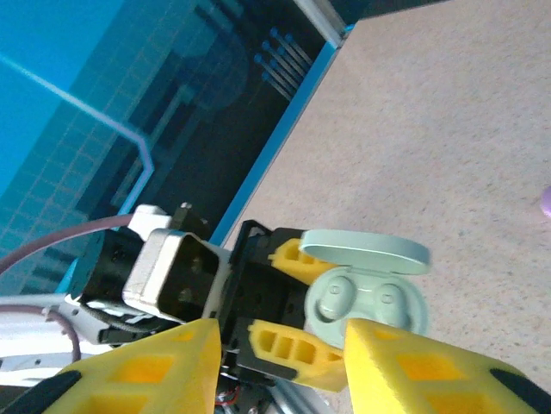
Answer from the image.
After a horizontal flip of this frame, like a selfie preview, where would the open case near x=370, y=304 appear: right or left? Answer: left
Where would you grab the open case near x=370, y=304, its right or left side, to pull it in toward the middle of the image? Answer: left
